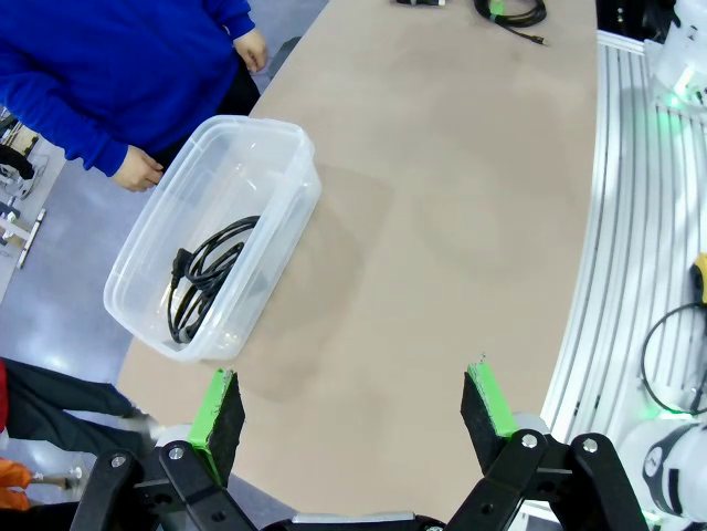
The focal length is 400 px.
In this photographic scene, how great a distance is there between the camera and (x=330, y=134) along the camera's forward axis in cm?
62.6

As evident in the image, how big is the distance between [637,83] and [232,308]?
3.056 ft

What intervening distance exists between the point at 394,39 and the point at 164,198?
0.513 metres

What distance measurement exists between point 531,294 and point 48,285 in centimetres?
275.5

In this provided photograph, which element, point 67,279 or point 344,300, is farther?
point 67,279

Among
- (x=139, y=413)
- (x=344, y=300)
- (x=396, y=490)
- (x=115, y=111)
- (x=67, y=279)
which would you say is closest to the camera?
(x=396, y=490)

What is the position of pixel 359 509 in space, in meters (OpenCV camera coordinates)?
(0.009, 0.277, 0.413)

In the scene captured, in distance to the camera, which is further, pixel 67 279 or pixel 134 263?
pixel 67 279

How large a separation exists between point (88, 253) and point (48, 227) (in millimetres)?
735

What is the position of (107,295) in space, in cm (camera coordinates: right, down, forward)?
(-34.1, 3.2, 48.7)

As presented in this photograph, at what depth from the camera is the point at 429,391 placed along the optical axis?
1.457 feet

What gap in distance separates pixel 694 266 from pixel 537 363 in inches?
15.01

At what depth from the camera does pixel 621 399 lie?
1.599ft

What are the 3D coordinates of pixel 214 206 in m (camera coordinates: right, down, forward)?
(-0.222, -0.108, 0.619)

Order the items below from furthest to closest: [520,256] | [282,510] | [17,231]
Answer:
[17,231]
[282,510]
[520,256]

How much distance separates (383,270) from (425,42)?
0.457m

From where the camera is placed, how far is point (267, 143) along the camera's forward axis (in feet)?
1.798

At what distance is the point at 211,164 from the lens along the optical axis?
0.591 m

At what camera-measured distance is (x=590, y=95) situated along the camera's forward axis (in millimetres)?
519

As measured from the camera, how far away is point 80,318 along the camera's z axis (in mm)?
1891

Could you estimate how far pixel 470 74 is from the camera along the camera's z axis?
596mm

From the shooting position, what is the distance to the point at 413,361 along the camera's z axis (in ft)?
1.515

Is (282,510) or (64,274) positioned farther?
(64,274)
